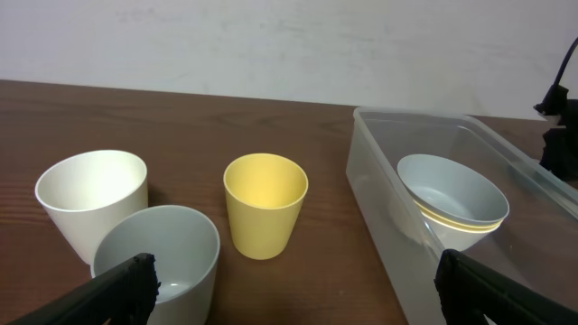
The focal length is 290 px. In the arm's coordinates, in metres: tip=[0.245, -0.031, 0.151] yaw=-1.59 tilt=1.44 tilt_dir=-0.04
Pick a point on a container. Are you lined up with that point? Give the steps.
Container: at (528, 249)
Going straight down, the gripper lands: below the image
Offset right in the image ≈ 0.284 m
Offset up in the image ≈ 0.152 m
Image right, in the arm's axes = (cos(yaw), sin(yaw)) = (cos(-1.59), sin(-1.59)) = (-0.019, -1.000)
Image up, in the arm's axes = (-sin(yaw), cos(yaw)) = (1.000, -0.019)
Move = offset right * image right + offset up * image up = 0.284 * (-0.019, -1.000) + 0.152 * (1.000, -0.019) = (0.147, -0.287) m
Target = tip + move = (0.245, -0.031) + (0.147, -0.287) = (0.392, -0.318) m
Distance to move = sqrt(0.147^2 + (-0.287)^2) = 0.322 m
Lined up (within 0.02 m)? 0.322 >= 0.02, so no
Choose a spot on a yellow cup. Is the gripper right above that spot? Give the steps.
Yellow cup: at (265, 181)
Going straight down, the gripper lands: below the image
Offset right in the image ≈ -0.009 m
Offset up in the image ≈ 0.181 m
Image right, in the arm's axes = (cos(yaw), sin(yaw)) = (cos(-1.59), sin(-1.59)) = (-0.019, -1.000)
Image up, in the arm's axes = (-sin(yaw), cos(yaw)) = (1.000, -0.019)
Move = offset right * image right + offset up * image up = -0.009 * (-0.019, -1.000) + 0.181 * (1.000, -0.019) = (0.181, 0.006) m
Target = tip + move = (0.245, -0.031) + (0.181, 0.006) = (0.426, -0.025) m
Distance to move = sqrt(0.181^2 + 0.006^2) = 0.181 m
Lined up (within 0.02 m)? 0.181 >= 0.02, so no
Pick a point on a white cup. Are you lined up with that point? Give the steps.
White cup: at (91, 188)
Going straight down, the gripper lands: below the image
Offset right in the image ≈ -0.167 m
Offset up in the image ≈ 0.147 m
Image right, in the arm's axes = (cos(yaw), sin(yaw)) = (cos(-1.59), sin(-1.59)) = (-0.019, -1.000)
Image up, in the arm's axes = (-sin(yaw), cos(yaw)) = (1.000, -0.019)
Move = offset right * image right + offset up * image up = -0.167 * (-0.019, -1.000) + 0.147 * (1.000, -0.019) = (0.150, 0.164) m
Target = tip + move = (0.245, -0.031) + (0.150, 0.164) = (0.395, 0.133) m
Distance to move = sqrt(0.150^2 + 0.164^2) = 0.222 m
Lined up (within 0.02 m)? 0.222 >= 0.02, so no
